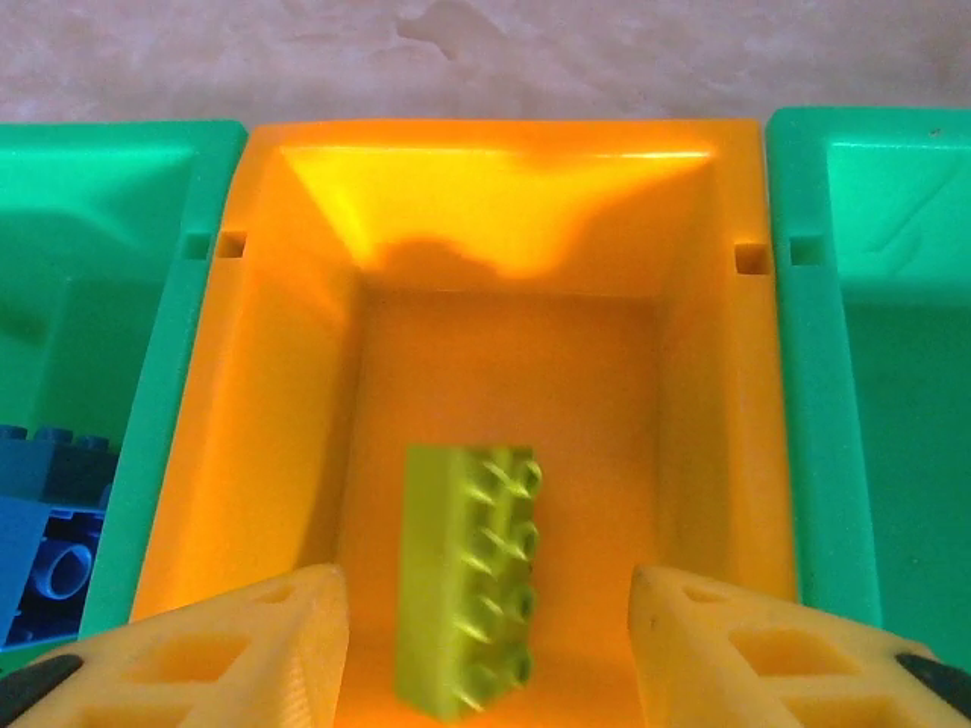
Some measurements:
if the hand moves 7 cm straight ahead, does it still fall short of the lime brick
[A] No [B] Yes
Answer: A
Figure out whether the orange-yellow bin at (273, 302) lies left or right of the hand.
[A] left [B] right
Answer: A
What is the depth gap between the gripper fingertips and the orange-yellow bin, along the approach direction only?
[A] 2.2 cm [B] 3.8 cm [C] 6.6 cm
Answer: C
